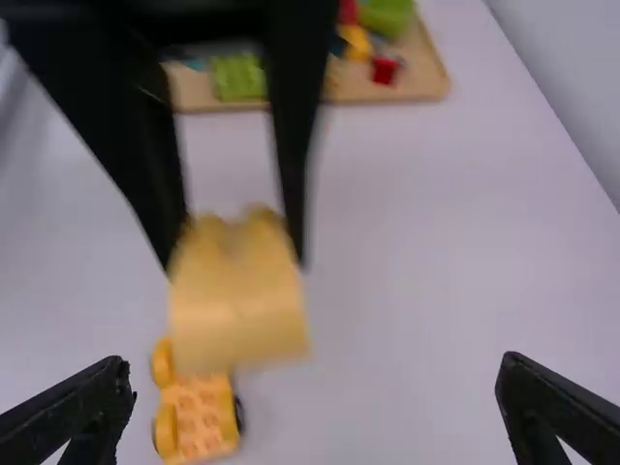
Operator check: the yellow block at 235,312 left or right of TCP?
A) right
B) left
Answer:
B
